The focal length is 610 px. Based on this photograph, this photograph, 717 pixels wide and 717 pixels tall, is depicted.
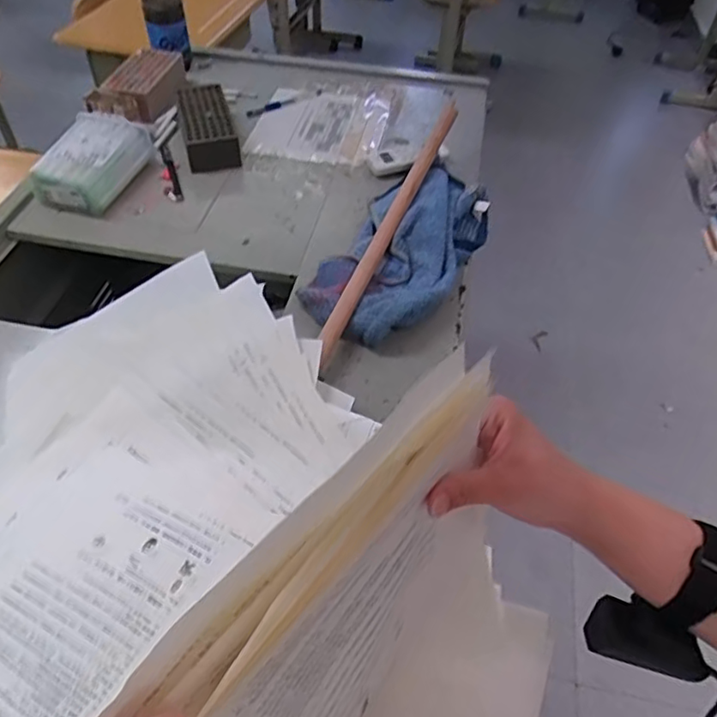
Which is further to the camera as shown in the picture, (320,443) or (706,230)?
(706,230)

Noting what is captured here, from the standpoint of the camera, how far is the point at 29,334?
814 millimetres

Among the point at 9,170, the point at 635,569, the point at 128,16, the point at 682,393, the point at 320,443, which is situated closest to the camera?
the point at 635,569

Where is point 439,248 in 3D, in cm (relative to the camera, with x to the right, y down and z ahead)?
(10.2, -13.9, 76.5)

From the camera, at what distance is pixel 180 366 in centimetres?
64.5

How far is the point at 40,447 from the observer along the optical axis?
0.636 meters

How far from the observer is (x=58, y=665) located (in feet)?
1.498

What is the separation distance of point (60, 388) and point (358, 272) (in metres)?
0.361

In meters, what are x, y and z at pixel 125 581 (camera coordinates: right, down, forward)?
(-0.193, 0.185, 0.503)

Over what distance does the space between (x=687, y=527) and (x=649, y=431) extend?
1642 millimetres

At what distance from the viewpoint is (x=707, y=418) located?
6.115ft

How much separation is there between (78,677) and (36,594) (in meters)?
0.092

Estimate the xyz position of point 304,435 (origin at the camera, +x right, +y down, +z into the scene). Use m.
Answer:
(-0.052, 0.074, 0.581)

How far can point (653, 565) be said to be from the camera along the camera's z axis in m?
0.353

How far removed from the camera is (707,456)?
1.794 m

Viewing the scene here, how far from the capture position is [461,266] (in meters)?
0.790

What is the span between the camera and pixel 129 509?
56.1 cm

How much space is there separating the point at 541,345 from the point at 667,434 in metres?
0.467

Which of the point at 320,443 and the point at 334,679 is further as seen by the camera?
the point at 320,443

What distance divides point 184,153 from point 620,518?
82.9 centimetres

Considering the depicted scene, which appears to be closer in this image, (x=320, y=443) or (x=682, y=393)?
(x=320, y=443)

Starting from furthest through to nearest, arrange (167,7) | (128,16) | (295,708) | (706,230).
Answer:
(706,230) → (128,16) → (167,7) → (295,708)

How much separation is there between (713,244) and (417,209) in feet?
6.878
